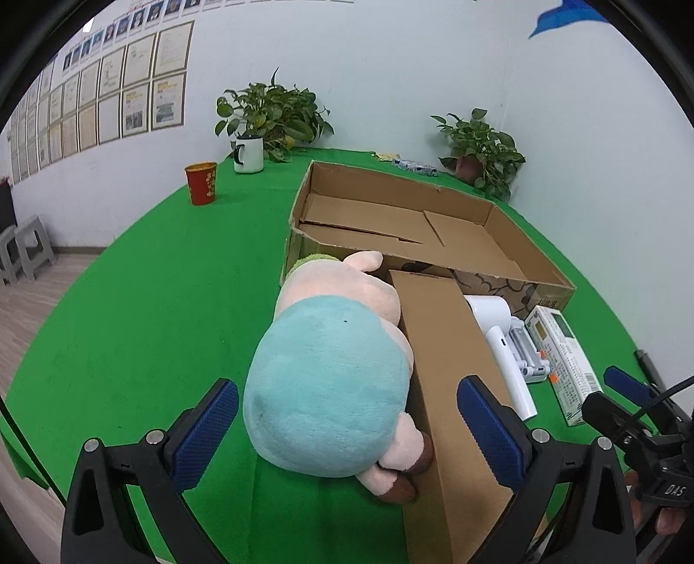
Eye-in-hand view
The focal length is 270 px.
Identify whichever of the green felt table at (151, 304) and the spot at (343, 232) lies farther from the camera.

spot at (343, 232)

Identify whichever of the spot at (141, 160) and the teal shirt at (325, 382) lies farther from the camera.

spot at (141, 160)

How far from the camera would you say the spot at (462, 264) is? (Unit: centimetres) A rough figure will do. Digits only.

43

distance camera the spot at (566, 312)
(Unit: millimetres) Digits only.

404

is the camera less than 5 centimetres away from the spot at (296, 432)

No

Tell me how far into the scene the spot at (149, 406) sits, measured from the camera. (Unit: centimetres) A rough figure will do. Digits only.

18

